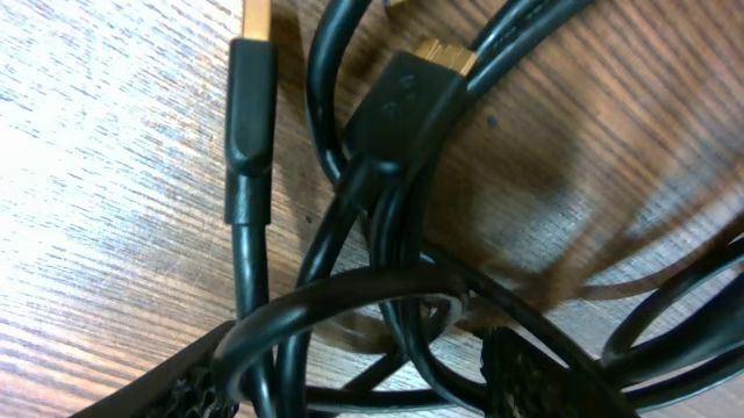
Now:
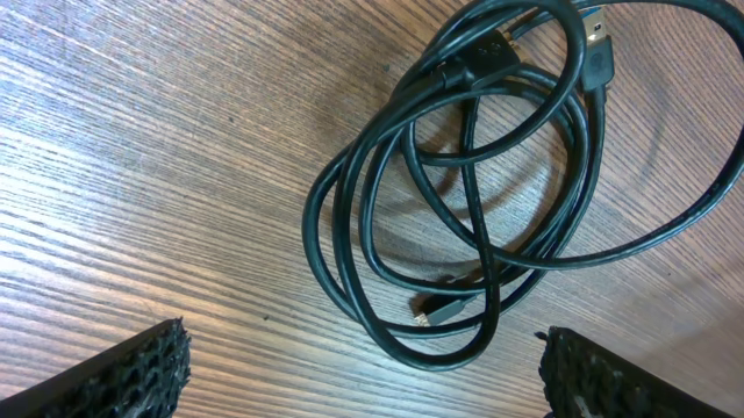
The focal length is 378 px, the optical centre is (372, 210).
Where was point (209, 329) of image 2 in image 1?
out of view
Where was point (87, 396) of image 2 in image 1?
on the gripper
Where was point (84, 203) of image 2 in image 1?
[97, 311]
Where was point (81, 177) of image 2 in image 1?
[96, 279]
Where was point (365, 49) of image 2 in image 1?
[516, 132]
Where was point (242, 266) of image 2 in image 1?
hidden
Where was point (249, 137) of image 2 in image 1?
hidden
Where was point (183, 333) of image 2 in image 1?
on the gripper
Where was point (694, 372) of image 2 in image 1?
out of view
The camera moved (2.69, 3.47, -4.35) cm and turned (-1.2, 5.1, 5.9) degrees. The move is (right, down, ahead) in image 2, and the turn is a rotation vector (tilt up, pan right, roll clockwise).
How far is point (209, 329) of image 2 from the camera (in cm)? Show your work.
In image 1: out of view, so can't triangulate
Estimated depth ≈ 17.5 cm
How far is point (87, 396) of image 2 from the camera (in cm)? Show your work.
In image 1: it moves with the camera, so can't triangulate
Estimated depth ≈ 6.3 cm
